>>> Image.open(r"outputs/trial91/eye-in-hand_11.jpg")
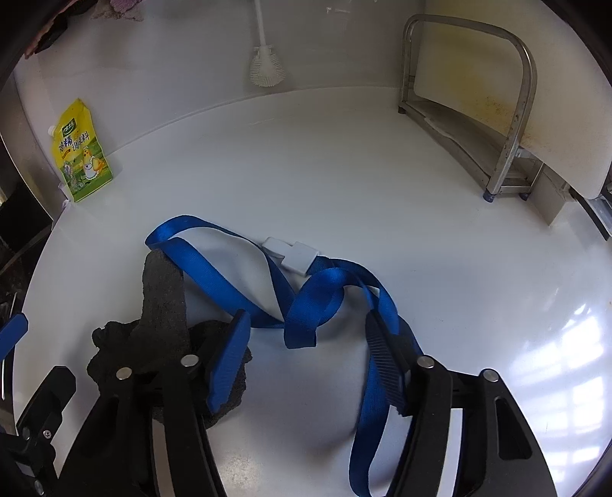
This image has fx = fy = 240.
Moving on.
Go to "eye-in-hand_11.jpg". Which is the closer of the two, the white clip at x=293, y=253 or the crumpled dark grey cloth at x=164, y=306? the crumpled dark grey cloth
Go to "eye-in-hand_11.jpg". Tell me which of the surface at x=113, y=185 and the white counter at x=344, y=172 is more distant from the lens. the surface at x=113, y=185
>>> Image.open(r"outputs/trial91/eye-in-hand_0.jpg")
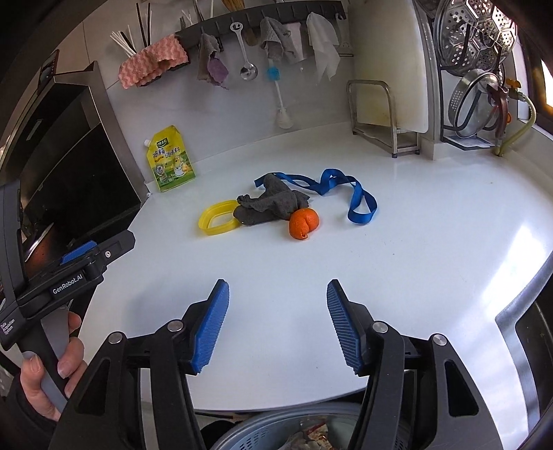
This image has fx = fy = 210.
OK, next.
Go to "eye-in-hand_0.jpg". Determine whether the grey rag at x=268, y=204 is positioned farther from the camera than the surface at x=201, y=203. no
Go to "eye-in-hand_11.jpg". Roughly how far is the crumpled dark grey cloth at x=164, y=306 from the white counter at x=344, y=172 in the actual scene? 18.1 cm
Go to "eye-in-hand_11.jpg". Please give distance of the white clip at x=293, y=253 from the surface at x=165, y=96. 31.3 cm
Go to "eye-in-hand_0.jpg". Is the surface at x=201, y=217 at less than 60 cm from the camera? yes
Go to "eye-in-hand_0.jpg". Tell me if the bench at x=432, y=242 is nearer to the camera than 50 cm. yes
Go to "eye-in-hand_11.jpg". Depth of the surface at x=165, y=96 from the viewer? 23.1 cm
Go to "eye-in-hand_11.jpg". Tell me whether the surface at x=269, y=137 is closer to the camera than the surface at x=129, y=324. no
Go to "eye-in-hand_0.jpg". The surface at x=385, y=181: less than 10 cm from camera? no
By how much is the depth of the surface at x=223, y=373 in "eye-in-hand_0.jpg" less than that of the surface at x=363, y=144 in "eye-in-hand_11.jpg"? 7.3 cm
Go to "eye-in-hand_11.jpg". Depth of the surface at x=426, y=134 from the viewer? 24.9 cm
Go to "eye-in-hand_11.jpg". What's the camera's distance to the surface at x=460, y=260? 14.2 cm
